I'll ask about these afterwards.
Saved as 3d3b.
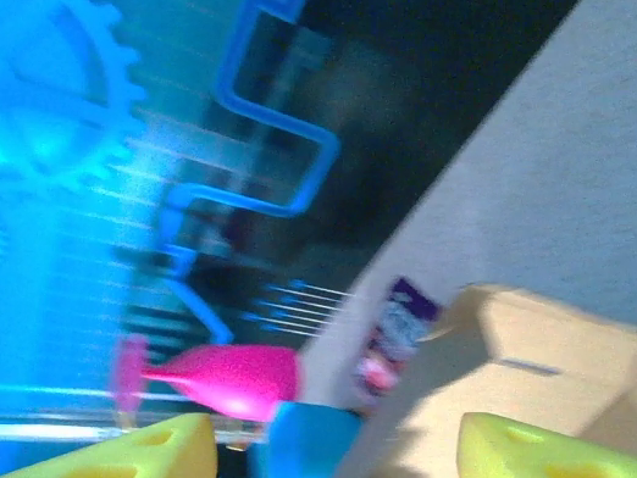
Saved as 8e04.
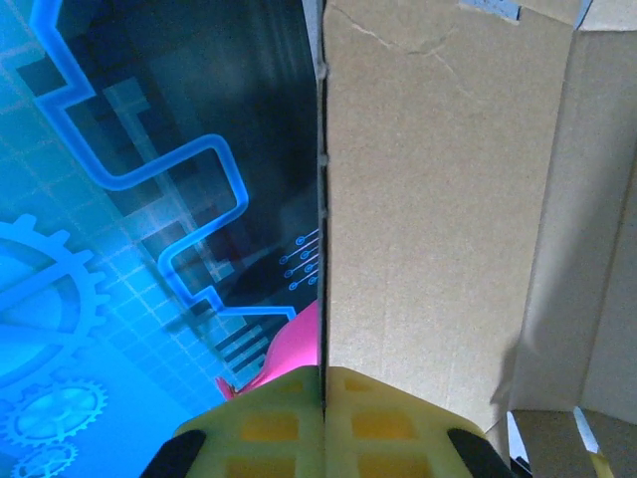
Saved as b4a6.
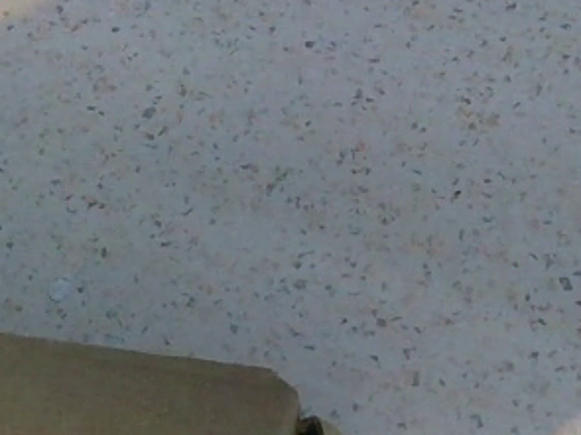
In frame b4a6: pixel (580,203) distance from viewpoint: 25.4 centimeters.
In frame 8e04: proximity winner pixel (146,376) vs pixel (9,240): Pixel (9,240).
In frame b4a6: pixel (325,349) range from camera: 24.5 centimeters.
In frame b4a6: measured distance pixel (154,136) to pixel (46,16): 7.1 centimeters.
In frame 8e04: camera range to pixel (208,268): 57.0 centimeters.
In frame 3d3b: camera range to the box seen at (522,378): 27.9 centimeters.
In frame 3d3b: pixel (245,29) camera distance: 43.7 centimeters.
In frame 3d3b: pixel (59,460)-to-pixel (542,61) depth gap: 41.6 centimeters.
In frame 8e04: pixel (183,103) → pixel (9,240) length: 22.7 centimeters.
